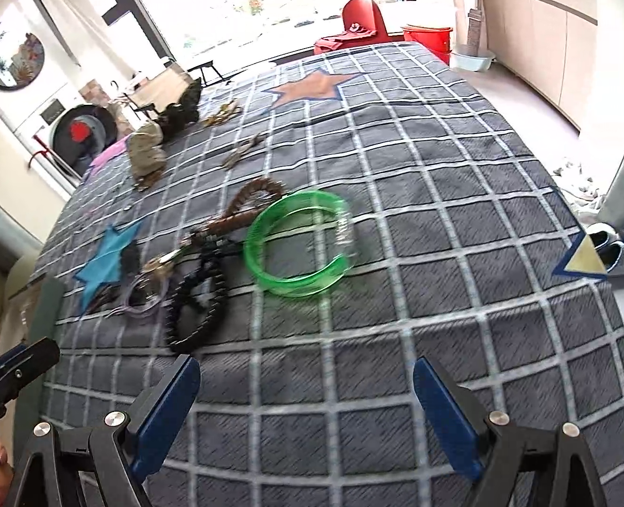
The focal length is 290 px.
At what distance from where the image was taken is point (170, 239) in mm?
246

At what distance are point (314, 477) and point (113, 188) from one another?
1.534ft

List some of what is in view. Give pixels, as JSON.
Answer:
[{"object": "green bangle", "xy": [299, 250]}]

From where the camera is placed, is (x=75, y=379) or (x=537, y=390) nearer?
(x=537, y=390)

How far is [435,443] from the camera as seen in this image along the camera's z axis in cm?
10.6

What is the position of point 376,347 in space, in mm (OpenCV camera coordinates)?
(34, 48, 143)

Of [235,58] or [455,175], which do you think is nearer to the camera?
[455,175]

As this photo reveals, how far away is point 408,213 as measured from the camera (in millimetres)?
186

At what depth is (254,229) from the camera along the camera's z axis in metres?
0.202

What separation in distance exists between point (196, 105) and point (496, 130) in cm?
41.0

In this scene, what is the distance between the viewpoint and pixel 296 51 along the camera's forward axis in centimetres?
173.2

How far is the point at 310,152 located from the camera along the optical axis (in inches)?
10.05

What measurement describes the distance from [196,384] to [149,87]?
188.1cm

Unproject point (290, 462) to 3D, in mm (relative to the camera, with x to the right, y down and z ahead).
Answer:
(-10, 105, 119)

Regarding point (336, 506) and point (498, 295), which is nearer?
point (336, 506)

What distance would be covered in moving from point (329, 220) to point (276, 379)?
111mm

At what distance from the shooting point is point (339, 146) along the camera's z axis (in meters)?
0.251

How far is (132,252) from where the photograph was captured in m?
0.249
